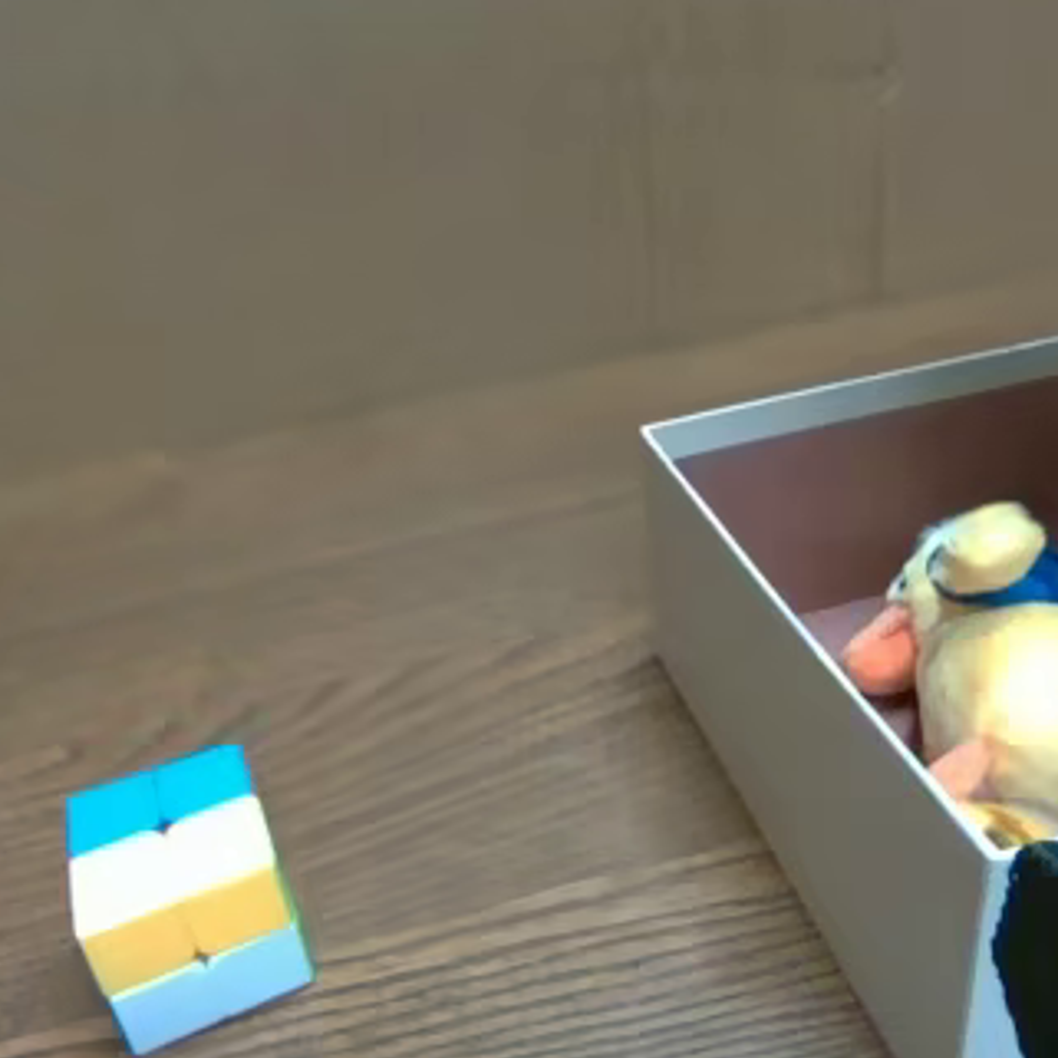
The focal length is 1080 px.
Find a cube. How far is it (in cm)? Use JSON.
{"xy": [186, 917], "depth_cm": 25.9}
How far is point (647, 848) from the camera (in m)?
0.314
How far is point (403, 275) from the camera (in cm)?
59.1
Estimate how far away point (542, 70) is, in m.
0.556
